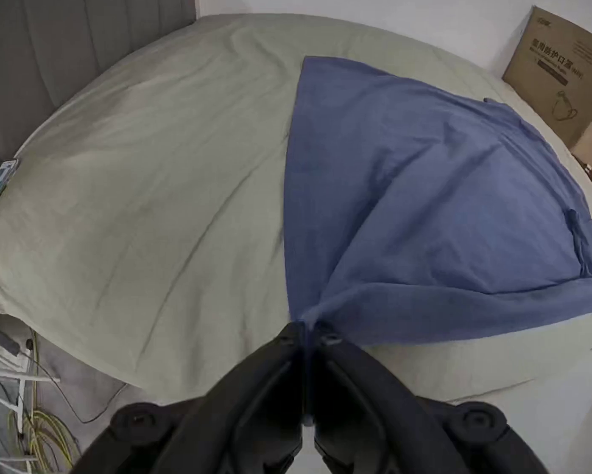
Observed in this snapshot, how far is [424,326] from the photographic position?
0.136 m

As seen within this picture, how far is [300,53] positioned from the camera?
1.269ft

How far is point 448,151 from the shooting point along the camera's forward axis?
9.54 inches

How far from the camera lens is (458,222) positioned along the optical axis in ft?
0.611

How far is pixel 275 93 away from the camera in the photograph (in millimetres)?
284

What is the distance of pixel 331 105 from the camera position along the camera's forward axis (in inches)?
10.76

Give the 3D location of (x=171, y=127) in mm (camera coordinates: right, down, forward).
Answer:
(-144, -123, 235)

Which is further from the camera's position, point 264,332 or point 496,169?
point 496,169

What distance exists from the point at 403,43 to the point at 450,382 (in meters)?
0.950

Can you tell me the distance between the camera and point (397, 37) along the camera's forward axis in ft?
2.169

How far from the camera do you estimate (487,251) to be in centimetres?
17.0

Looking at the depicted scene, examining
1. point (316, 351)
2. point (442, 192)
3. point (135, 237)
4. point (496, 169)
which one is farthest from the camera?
point (496, 169)

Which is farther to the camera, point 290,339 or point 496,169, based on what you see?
point 496,169

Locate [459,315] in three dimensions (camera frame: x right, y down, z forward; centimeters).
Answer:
(11.3, 5.6, 13.7)

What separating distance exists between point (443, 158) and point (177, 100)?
1.136 ft

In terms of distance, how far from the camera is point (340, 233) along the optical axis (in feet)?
0.582

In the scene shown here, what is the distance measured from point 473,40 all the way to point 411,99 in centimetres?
99.1

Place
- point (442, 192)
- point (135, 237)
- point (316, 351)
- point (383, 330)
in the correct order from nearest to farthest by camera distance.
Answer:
point (316, 351) → point (383, 330) → point (135, 237) → point (442, 192)

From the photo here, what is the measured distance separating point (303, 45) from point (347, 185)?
17.24 inches

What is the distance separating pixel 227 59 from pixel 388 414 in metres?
0.502

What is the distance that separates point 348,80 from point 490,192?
26.8 cm

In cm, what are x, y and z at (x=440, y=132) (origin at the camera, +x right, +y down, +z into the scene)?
(19.5, -14.0, 26.8)
